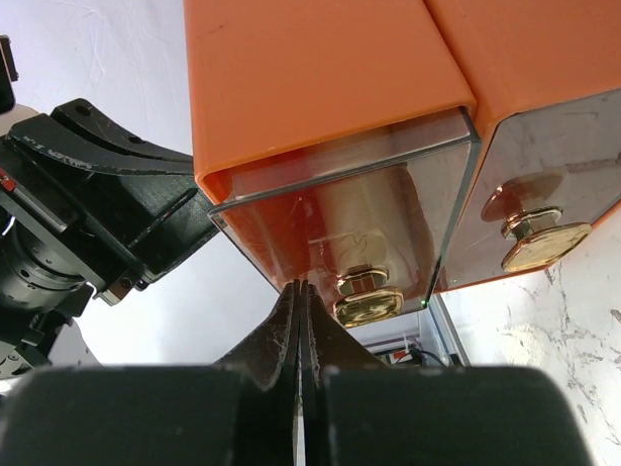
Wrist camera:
In this picture, how far from the camera is pixel [153, 55]?
45.8 centimetres
What is the direct line distance between pixel [602, 382] and the gold knob at [541, 243]?
11.8 centimetres
